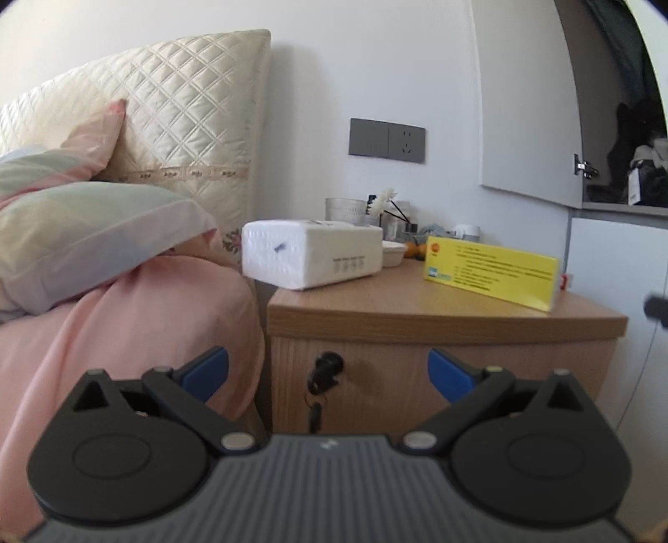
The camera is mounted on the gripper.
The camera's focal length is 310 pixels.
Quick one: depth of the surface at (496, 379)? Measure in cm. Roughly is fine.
Depth: 8 cm.

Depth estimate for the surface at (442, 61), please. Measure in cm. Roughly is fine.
It's 58 cm away.

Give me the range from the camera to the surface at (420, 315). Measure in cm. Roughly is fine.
The depth is 23 cm.

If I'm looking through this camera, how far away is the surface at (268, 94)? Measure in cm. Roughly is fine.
Roughly 60 cm from the viewpoint.

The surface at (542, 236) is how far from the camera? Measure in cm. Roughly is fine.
Around 68 cm.

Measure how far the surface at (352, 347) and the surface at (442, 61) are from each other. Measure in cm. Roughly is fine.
~72 cm

